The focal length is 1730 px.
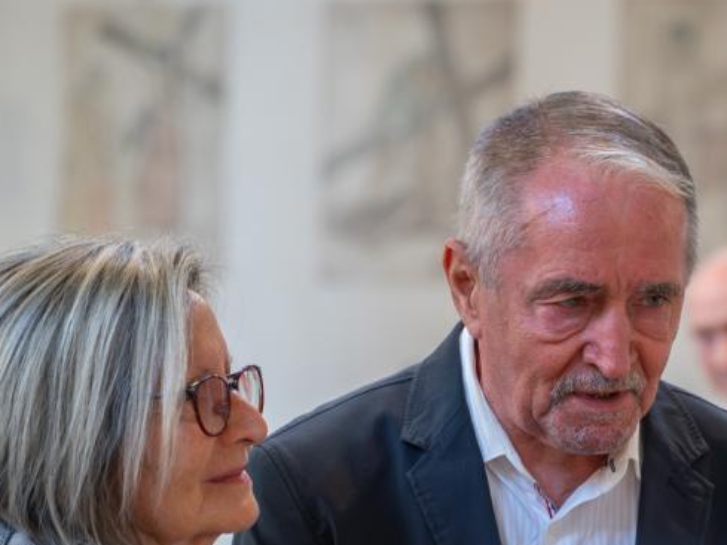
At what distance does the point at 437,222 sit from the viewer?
7438 millimetres

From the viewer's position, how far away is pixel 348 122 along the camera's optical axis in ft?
25.0

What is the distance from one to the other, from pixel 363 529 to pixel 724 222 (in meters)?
4.96

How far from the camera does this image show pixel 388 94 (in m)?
7.57

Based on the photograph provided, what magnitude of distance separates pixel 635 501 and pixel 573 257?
0.36 metres

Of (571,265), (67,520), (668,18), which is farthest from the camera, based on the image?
(668,18)

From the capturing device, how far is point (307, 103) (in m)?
7.72

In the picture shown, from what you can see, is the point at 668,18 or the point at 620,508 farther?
the point at 668,18

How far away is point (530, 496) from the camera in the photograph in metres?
2.29

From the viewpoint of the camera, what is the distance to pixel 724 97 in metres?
6.98

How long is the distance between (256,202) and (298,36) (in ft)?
2.47

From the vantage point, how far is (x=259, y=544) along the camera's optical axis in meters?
2.24

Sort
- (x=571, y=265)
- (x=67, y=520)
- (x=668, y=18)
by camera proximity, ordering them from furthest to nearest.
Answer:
1. (x=668, y=18)
2. (x=571, y=265)
3. (x=67, y=520)

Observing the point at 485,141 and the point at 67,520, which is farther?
the point at 485,141

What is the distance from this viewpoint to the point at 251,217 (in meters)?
7.74

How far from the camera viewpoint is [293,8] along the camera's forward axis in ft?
25.6

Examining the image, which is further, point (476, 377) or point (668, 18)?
point (668, 18)

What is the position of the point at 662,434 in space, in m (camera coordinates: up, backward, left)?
(-0.22, -2.37, -0.41)

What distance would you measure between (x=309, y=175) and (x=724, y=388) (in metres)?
3.28

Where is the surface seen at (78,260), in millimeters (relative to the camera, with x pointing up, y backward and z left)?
(11, -1948, 312)

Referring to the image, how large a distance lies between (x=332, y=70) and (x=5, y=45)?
5.24 feet

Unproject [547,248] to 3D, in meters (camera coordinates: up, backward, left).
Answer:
(0.03, -2.24, -0.24)

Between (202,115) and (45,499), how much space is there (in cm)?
609
